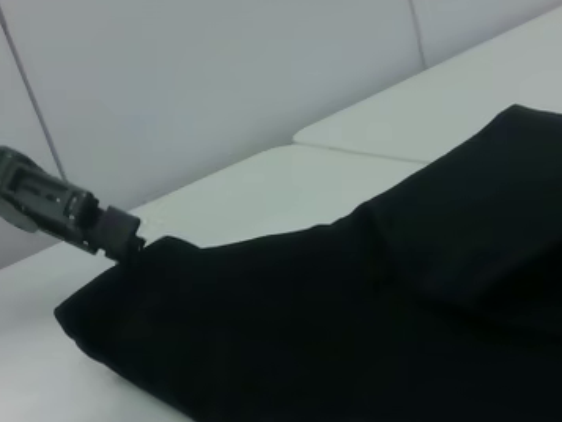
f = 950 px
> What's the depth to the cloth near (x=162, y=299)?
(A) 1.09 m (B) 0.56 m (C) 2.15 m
B
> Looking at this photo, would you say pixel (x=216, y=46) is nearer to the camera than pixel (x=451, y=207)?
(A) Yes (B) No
B
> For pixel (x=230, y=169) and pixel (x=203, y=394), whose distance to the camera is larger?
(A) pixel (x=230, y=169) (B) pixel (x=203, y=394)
A
